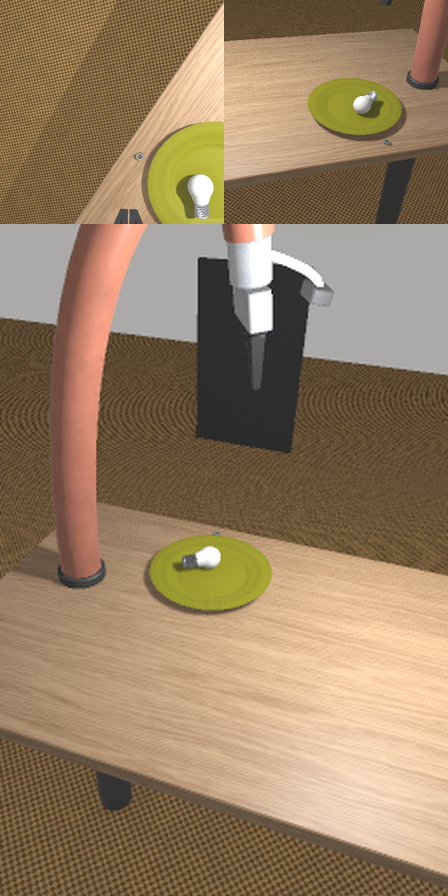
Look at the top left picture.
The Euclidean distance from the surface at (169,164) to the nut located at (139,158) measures 0.06 m.
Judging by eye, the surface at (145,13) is 1.22 m from the camera.
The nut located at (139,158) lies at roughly 0.48 m from the camera.
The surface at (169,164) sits 0.47 m from the camera.
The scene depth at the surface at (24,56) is 1.37 m.
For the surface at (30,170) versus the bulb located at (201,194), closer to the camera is the bulb located at (201,194).
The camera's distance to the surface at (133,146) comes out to 0.49 m.
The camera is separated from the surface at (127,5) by 1.24 m.
